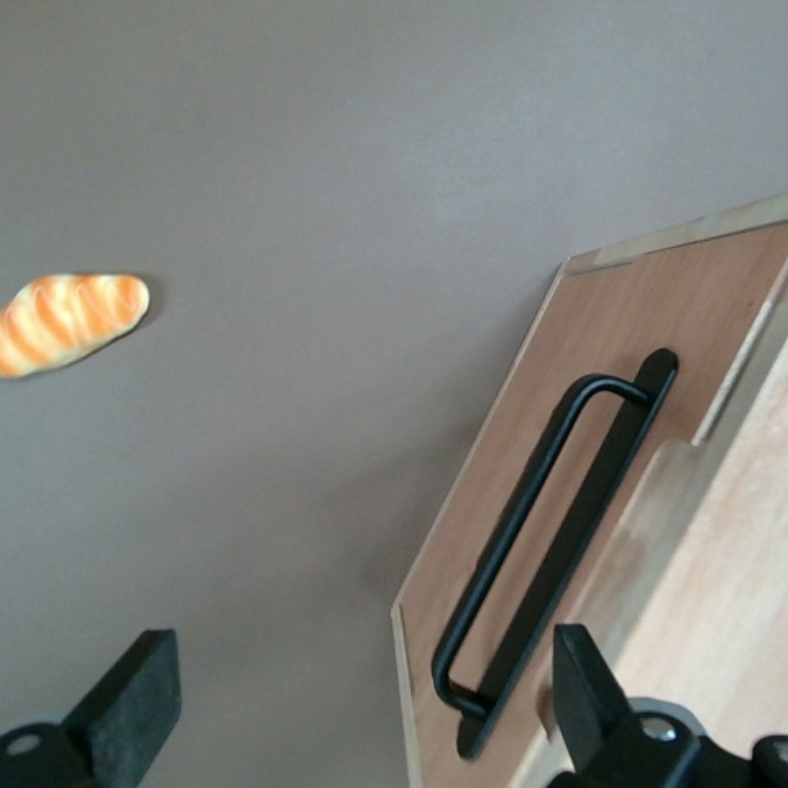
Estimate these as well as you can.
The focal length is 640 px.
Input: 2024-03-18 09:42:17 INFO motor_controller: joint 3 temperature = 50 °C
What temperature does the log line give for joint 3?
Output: 50 °C
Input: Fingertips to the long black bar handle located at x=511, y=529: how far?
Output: roughly 122 mm
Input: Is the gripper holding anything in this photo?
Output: No, the gripper's jaws are open and nothing is held between them.
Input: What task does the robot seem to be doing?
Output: It may be about to open the wooden cabinet or drawer by its handle, or to pick up the bread-like item, but the photo doesn't make clear which.
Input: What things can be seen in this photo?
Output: A bread-like item with orange and cream stripes, a wooden box or cabinet with a black handle, a grey surface and two dark gripper jaws are in view.
